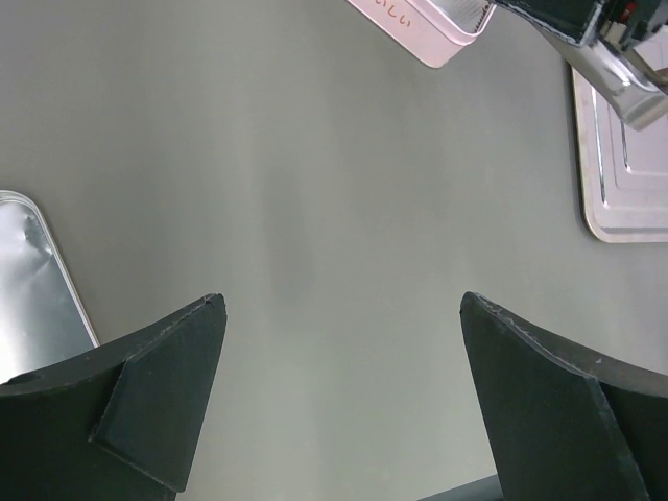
Question: Depth of pixel (x=577, y=457) from the viewer, in inches?
Answer: 2.9 inches.

Question: Give the 3D distance separating pixel (x=577, y=457) and pixel (x=289, y=344). Measure in inches.
Answer: 10.6 inches.

Question: How far away does pixel (x=129, y=418) sit from the point where this was shot, in inches?
Answer: 3.3 inches.

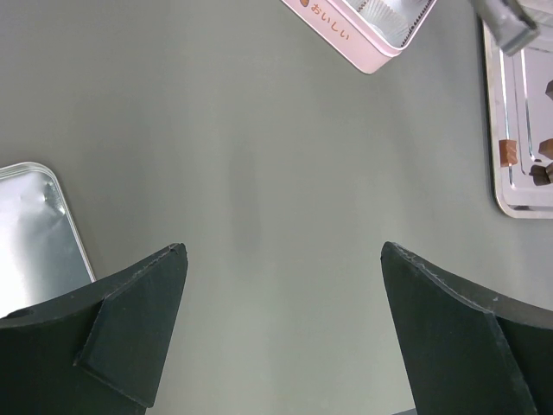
Question: Depth of pixel (x=520, y=392) from the viewer, in inches?
Answer: 2.5 inches.

Question: Give the 3D distance separating pixel (x=468, y=238) and pixel (x=520, y=392). Measure in inches.
Answer: 16.7 inches.

Question: How far away does pixel (x=469, y=362) sit from the point where this was shot, in inches?
Answer: 3.1 inches.

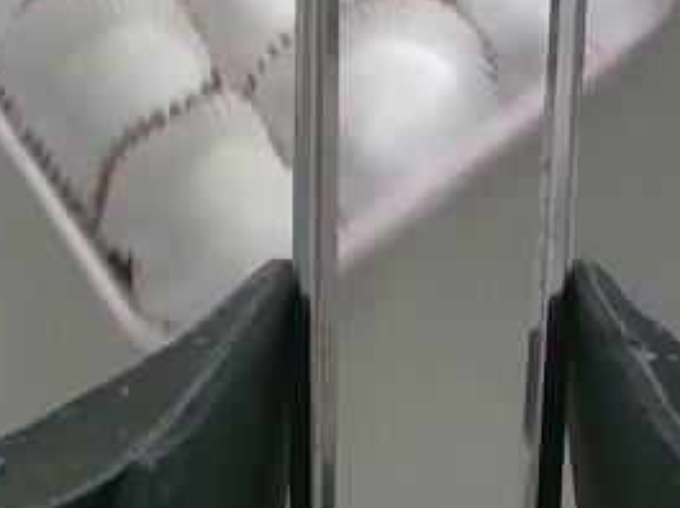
Question: Depth of pixel (x=93, y=139) from the viewer, in inches?
Answer: 11.8 inches.

Question: Give the 3D distance separating pixel (x=383, y=162) and pixel (x=627, y=19). Measure in inches.
Answer: 3.2 inches.

Question: How far away does pixel (x=627, y=19) sit from the point where this was shot, in inches?
Answer: 10.6 inches.

